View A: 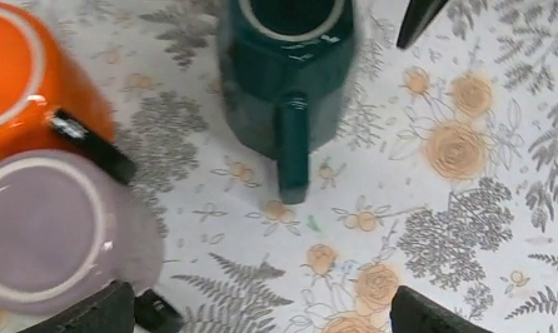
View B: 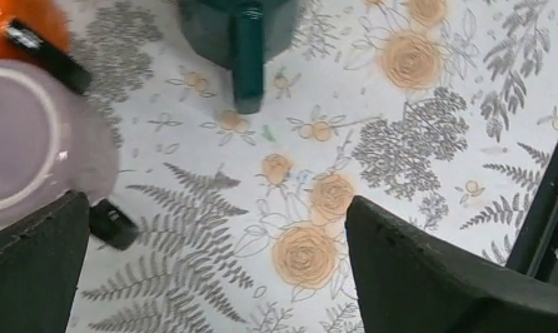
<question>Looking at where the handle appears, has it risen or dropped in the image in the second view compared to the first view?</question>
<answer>Risen.</answer>
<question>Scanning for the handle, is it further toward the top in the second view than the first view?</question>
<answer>Yes.</answer>
